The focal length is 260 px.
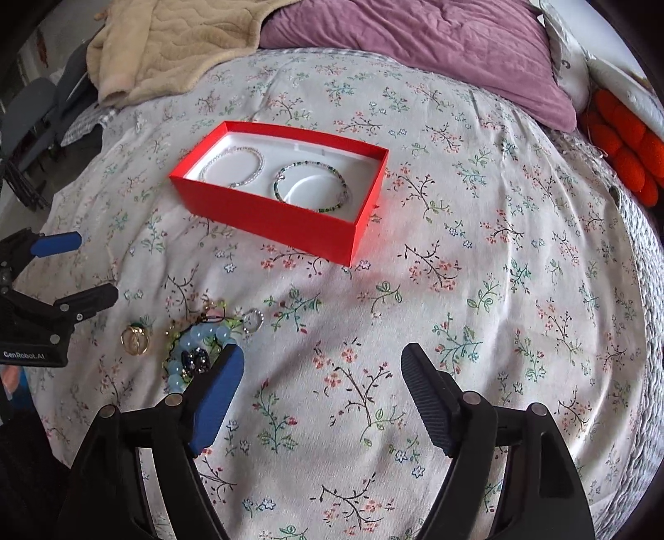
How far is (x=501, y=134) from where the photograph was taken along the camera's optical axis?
0.846 ft

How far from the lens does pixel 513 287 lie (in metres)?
0.19

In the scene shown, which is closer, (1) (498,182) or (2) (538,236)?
(2) (538,236)

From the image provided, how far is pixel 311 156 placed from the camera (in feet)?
0.72

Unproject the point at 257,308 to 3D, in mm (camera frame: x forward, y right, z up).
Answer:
(193, -52, -22)

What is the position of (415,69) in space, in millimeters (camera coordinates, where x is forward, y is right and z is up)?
(364, 186, 431)

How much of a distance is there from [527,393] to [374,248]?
187 mm

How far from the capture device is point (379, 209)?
0.24 metres

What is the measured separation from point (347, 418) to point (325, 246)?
0.419 feet

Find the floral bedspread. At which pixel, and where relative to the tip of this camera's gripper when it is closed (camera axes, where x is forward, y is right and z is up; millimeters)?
[457,291], offset (61, 108, 28)

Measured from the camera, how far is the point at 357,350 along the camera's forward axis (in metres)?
0.17

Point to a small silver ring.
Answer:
(253, 321)

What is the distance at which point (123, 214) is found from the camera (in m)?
0.24

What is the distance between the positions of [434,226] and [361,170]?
87 mm

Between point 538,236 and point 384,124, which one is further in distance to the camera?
point 384,124

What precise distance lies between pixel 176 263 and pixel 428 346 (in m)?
0.23

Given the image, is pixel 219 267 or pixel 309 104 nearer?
pixel 219 267

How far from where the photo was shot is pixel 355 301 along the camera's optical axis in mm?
190

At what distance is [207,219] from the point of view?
0.24m
